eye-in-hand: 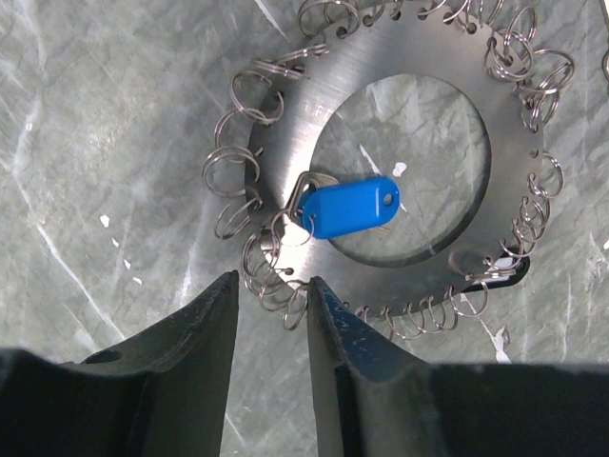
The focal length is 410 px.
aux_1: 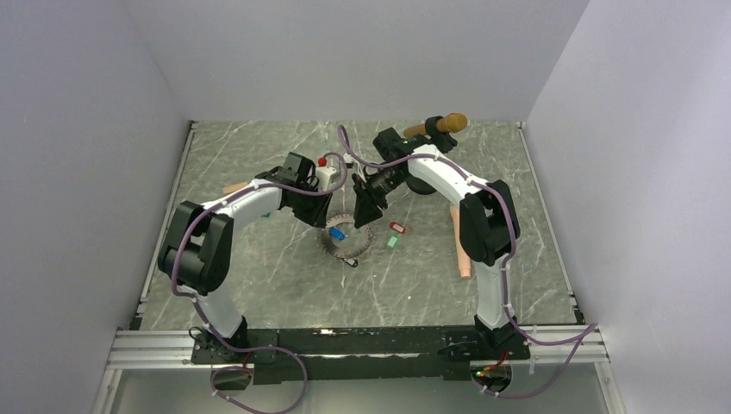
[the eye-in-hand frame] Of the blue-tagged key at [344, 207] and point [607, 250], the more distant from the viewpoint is point [607, 250].
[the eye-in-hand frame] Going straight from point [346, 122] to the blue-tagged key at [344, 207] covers 36 mm.
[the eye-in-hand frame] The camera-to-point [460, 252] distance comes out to 210 mm.
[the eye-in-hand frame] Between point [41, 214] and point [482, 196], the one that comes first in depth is point [41, 214].
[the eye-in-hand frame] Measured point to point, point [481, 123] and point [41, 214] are 192 mm apart.
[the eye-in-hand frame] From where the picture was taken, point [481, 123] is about 191 mm away.
